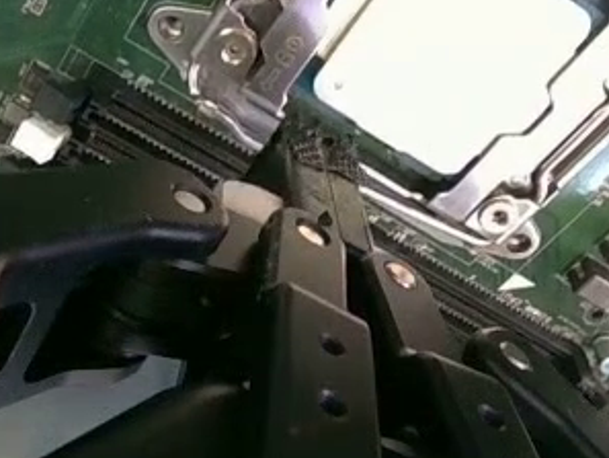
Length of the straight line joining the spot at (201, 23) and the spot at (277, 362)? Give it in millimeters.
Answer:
Around 96 mm, point to point.
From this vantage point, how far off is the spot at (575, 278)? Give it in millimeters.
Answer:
About 197 mm.
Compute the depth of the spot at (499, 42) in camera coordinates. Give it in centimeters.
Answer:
The depth is 16 cm.
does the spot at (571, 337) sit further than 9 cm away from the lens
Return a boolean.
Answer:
true
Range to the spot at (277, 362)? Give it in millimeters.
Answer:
I'd estimate 85 mm.
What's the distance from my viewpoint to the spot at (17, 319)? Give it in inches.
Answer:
4 in from the camera.
